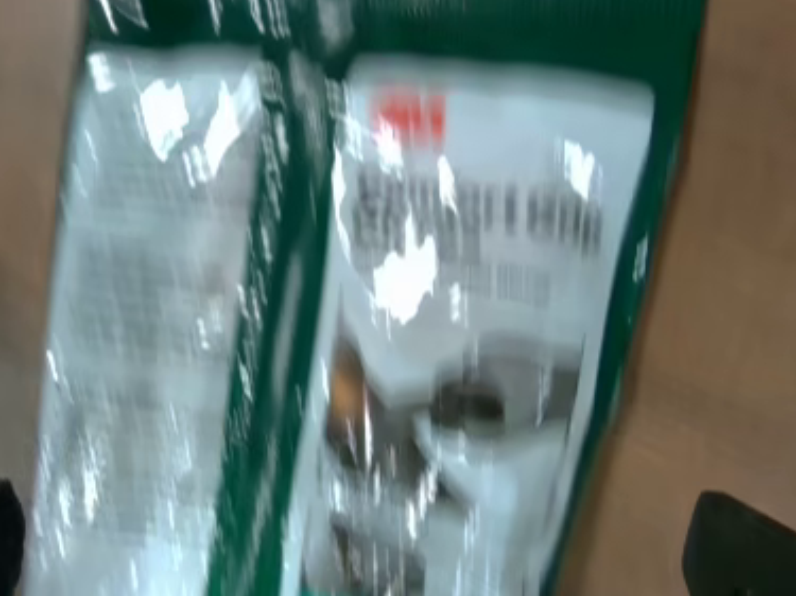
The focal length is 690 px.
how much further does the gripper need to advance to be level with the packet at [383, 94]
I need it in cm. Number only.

7

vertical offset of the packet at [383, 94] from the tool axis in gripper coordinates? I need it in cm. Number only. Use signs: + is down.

-5

